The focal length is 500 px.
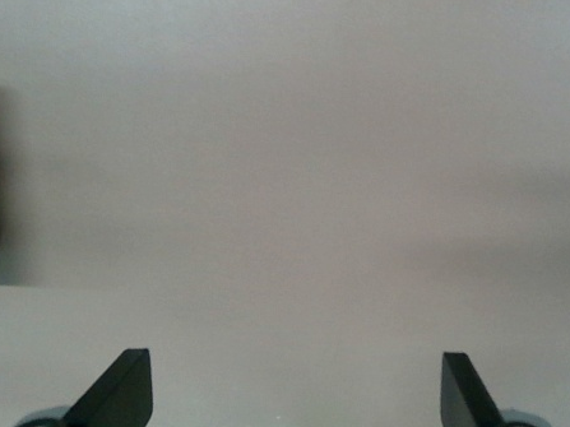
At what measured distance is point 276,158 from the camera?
55.7 centimetres

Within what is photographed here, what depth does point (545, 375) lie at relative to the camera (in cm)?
58.1

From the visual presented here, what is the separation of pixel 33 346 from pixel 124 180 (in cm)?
27.3

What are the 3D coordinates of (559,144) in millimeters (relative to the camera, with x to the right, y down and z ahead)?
(294, -73, 497)

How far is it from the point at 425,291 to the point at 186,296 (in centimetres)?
29.1

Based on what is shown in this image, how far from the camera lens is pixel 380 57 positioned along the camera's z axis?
19.82 inches

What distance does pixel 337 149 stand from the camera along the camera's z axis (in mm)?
541

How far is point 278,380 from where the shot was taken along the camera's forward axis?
0.645 meters

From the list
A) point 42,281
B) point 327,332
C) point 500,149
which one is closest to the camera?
point 500,149

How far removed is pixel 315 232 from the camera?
57.5 cm

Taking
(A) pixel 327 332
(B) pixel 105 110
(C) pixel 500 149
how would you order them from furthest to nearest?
(A) pixel 327 332
(B) pixel 105 110
(C) pixel 500 149

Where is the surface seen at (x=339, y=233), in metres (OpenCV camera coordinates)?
(0.064, 0.023, 0.571)

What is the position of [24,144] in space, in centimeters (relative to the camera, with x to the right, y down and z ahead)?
(-30.4, -8.2, 60.6)

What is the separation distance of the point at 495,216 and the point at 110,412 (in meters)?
0.492

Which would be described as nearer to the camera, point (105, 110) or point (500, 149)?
point (500, 149)

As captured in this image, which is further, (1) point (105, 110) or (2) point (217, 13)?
(1) point (105, 110)

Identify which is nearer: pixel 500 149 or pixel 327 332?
pixel 500 149

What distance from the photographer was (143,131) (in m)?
0.575

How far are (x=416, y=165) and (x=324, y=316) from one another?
0.709 feet

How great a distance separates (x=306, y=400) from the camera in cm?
64.8

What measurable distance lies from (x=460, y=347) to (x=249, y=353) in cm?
26.2

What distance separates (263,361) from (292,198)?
0.721ft

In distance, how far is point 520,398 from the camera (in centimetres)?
59.5
